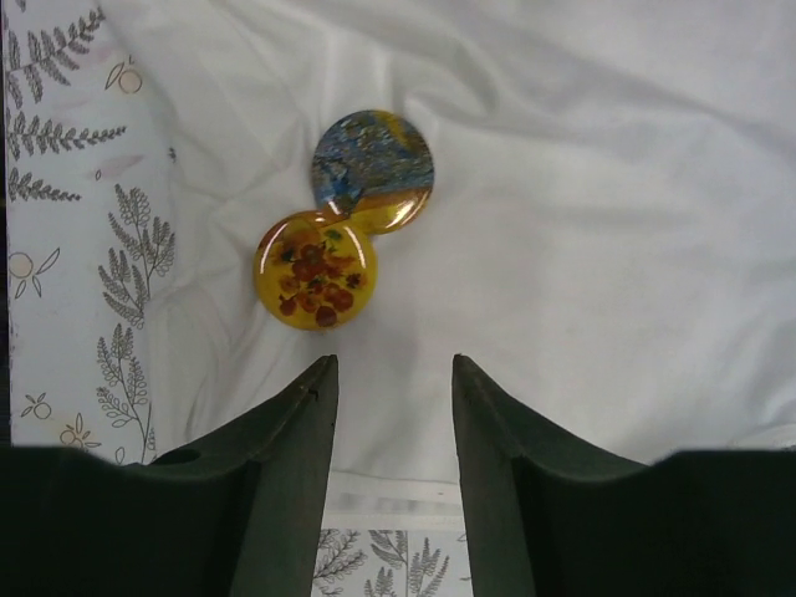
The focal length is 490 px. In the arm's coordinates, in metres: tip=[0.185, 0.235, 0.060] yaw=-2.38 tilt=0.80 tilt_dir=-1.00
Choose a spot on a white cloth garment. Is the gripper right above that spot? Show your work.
White cloth garment: at (601, 248)
Going straight down, the gripper lands at: (374, 343)
Offset right in the image ≈ 0.094 m
Offset up in the image ≈ 0.038 m
Image right, in the arm's axes = (cos(yaw), sin(yaw)) = (cos(-2.38), sin(-2.38)) = (-0.724, -0.690)
Image up, in the arm's axes = (-sin(yaw), cos(yaw)) = (0.690, -0.724)
Move = offset right × image right + offset up × image up = 0.094 × (-0.724, -0.690) + 0.038 × (0.690, -0.724) = (-0.042, -0.092) m
New position = tip + move = (0.185, 0.235) + (-0.042, -0.092) = (0.143, 0.143) m
Length of the move = √((-0.042)² + (-0.092)²) = 0.101 m
Lined up (within 0.02 m)? 0.101 ≥ 0.02, so no
